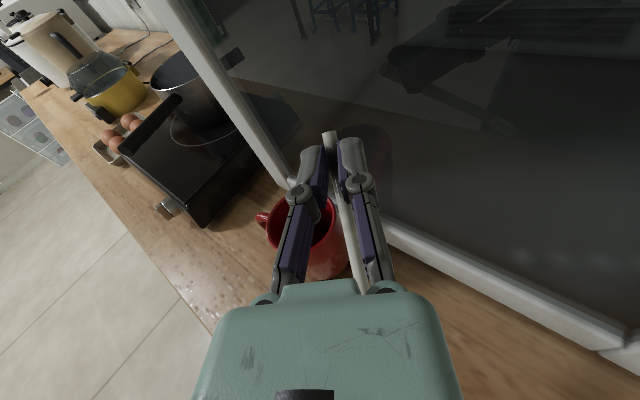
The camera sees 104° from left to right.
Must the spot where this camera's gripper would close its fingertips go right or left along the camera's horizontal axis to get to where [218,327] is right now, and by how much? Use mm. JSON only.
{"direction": "left", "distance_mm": 32}

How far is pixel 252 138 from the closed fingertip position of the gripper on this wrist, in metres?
0.198

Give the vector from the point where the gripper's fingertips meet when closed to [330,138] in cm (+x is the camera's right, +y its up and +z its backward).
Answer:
(-0.1, 1.8, -0.8)

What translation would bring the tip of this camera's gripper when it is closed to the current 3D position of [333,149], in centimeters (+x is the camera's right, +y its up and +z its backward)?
(0.1, 1.2, -0.9)

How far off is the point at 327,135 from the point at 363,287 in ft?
0.291

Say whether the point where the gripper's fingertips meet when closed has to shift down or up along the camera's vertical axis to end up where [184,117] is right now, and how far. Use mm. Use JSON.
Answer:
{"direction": "up", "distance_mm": 125}

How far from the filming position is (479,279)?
0.728 feet

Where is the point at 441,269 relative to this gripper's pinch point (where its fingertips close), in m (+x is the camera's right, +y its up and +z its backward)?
(0.117, -0.086, -0.128)

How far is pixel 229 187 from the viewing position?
1.314ft

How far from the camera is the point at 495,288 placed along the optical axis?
0.216 m

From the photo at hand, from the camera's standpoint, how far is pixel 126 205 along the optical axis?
0.507 meters

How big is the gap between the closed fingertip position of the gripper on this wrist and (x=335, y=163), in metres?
0.011

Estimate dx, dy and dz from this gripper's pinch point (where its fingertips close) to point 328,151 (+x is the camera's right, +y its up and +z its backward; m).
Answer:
(-0.002, 0.012, -0.010)

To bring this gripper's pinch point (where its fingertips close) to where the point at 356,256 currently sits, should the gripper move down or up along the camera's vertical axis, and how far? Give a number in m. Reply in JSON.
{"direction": "down", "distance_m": 0.047}

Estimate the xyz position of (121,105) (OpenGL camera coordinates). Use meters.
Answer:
(-0.572, 0.272, -0.728)

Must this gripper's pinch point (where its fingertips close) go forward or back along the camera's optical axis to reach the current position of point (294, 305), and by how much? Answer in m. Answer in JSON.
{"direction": "back", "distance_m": 0.068}

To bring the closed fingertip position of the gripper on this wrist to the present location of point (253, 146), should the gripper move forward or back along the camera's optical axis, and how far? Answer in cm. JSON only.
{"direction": "forward", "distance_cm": 19.0}

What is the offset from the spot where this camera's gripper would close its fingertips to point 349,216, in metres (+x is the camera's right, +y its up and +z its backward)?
(0.010, -0.024, -0.013)
